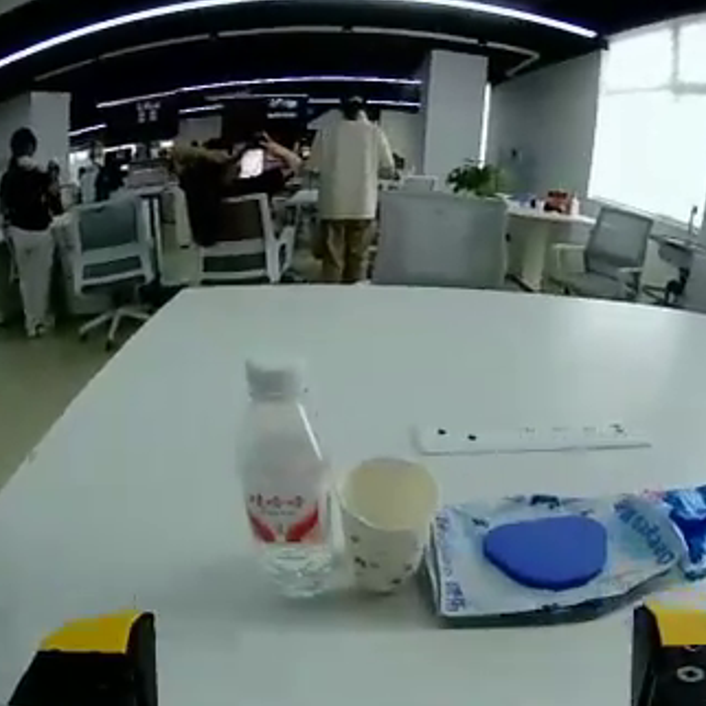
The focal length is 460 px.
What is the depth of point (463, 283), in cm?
160.4
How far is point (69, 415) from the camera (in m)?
0.482
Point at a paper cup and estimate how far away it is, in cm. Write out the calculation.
Position in the image: (386, 494)
Endpoints: (389, 459), (389, 590)
Span in the image = 590 - 459 = 131 px
True span ≈ 9.3 cm
Depth = focal length × true span / span in the image = 460 × 9.3 / 131 = 32.7 cm
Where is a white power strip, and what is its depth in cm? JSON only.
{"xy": [566, 437], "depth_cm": 50.7}
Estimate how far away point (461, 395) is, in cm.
57.8
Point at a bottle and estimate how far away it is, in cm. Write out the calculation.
Position in the image: (279, 450)
Endpoints: (242, 480), (325, 475)
Span in the image = √((325 - 242)² + (480 - 475)²) = 83 px
True span ≈ 4.8 cm
Depth = focal length × true span / span in the image = 460 × 4.8 / 83 = 26.6 cm
